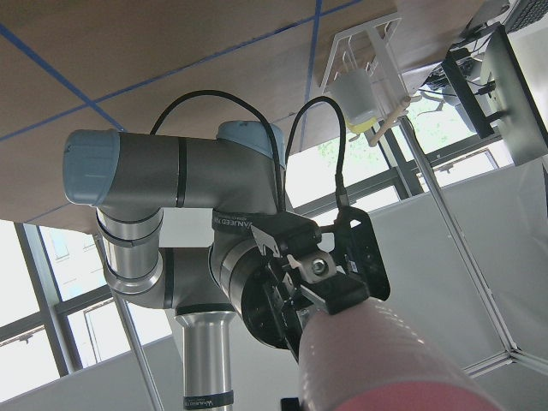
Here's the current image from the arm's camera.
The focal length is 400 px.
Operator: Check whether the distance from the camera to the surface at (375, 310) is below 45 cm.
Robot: yes
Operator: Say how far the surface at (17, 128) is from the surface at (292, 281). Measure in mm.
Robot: 595 mm
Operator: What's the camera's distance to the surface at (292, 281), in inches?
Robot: 9.3 in
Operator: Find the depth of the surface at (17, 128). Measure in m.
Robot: 0.625 m
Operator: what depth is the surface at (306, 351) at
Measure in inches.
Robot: 7.0 in
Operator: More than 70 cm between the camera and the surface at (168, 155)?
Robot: no
